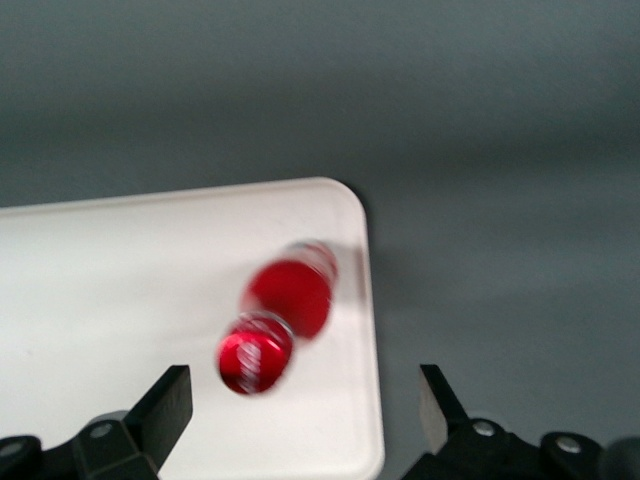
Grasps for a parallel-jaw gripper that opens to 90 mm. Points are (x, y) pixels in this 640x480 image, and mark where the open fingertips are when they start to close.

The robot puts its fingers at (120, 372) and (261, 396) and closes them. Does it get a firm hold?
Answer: No

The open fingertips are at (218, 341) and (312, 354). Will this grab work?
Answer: Yes

